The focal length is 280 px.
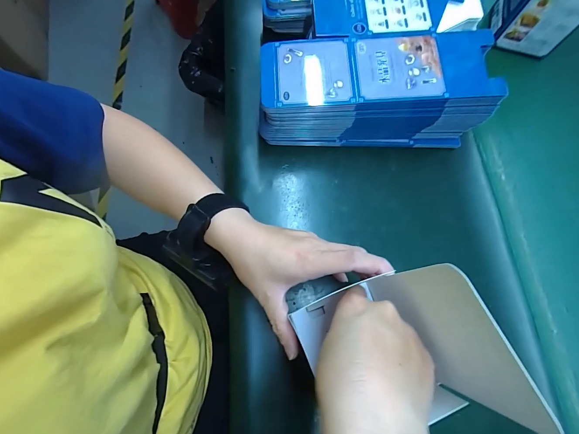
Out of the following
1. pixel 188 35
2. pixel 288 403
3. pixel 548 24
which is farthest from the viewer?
pixel 188 35

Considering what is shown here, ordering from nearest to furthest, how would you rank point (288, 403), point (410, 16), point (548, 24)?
point (288, 403)
point (410, 16)
point (548, 24)

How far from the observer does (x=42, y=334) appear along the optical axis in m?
0.15

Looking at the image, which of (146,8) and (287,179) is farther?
(146,8)

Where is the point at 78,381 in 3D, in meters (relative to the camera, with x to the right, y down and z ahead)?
(-0.122, 0.095, 0.162)

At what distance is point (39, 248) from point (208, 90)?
56.3 centimetres

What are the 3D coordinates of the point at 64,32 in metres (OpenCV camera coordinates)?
(-1.018, -0.839, 1.270)

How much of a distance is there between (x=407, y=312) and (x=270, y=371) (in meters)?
0.16

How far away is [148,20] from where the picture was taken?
1315 mm

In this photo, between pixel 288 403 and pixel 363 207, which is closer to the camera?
pixel 288 403

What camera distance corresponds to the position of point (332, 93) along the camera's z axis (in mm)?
280

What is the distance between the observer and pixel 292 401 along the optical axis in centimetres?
26.6

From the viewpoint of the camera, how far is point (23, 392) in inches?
5.36

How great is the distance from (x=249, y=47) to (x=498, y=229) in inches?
15.29

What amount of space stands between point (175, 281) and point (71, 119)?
0.22 meters

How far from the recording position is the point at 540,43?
1.242ft

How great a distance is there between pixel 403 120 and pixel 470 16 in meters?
0.13

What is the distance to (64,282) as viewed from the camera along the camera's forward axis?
167mm

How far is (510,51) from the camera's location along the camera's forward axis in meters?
0.40

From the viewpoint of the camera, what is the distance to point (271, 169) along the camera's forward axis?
13.62 inches

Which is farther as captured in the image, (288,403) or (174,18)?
(174,18)

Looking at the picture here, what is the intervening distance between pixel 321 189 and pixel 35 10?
1735 millimetres

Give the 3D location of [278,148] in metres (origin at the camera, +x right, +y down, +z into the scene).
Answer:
(-0.014, -0.087, 0.355)
